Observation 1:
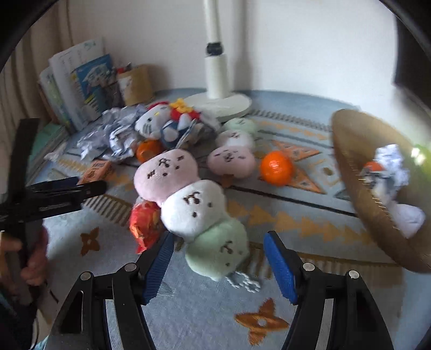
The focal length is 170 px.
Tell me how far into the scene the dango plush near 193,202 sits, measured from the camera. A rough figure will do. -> 12 centimetres.
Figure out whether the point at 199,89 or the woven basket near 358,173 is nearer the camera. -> The woven basket near 358,173.
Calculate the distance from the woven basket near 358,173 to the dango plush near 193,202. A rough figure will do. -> 13 centimetres.
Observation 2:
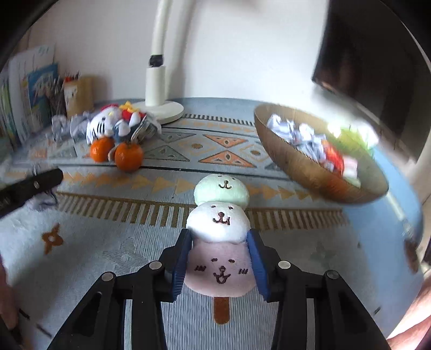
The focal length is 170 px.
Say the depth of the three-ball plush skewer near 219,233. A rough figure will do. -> 11 centimetres.
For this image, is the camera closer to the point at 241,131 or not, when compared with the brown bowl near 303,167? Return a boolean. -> False
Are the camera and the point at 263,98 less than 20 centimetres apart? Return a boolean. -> False
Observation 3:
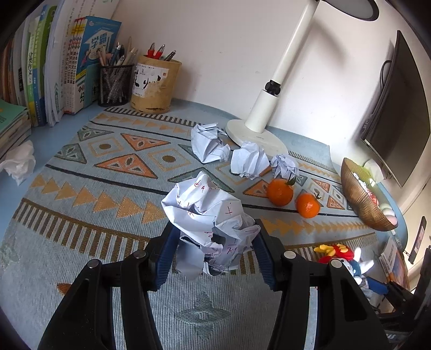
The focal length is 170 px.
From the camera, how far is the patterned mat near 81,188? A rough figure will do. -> 14 centimetres.
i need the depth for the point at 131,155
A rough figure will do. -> 20 centimetres.
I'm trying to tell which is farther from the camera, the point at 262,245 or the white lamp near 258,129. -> The white lamp near 258,129.
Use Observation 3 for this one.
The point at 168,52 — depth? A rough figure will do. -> 29 centimetres.
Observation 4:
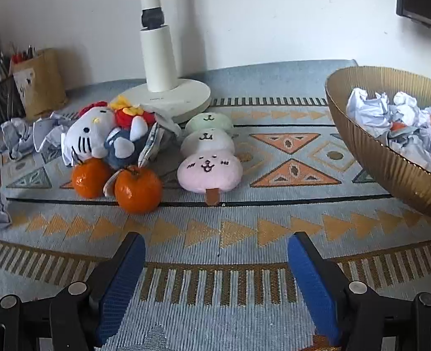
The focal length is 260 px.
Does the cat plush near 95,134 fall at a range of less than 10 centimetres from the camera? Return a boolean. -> False
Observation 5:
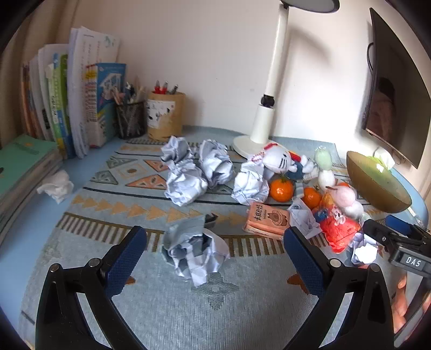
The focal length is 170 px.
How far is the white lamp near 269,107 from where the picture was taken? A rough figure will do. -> 37 centimetres.
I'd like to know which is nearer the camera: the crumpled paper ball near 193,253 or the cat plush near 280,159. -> The crumpled paper ball.
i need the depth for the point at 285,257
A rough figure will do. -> 17 centimetres.
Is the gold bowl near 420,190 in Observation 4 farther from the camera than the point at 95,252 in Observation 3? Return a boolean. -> True
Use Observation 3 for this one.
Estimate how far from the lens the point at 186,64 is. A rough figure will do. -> 32 centimetres.
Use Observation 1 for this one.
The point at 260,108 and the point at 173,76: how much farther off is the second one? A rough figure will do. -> 7 centimetres.
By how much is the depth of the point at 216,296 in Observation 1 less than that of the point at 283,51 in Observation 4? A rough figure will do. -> 28 centimetres.
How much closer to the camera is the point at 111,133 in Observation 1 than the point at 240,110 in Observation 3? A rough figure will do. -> 20 centimetres.
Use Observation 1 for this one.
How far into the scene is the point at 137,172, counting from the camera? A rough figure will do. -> 12 centimetres.
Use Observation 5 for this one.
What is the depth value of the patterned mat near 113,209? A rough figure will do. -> 19 centimetres.
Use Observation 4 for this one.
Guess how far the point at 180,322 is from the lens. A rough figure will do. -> 14 centimetres.
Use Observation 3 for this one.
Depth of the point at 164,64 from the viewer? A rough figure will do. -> 24 centimetres.
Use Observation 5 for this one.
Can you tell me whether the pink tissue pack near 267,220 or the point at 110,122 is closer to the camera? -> The pink tissue pack near 267,220.
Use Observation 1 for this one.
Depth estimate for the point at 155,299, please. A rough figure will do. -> 12 centimetres.
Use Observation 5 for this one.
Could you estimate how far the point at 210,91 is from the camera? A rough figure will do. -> 41 centimetres.
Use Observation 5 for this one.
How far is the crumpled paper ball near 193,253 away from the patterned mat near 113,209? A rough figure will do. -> 14 centimetres.
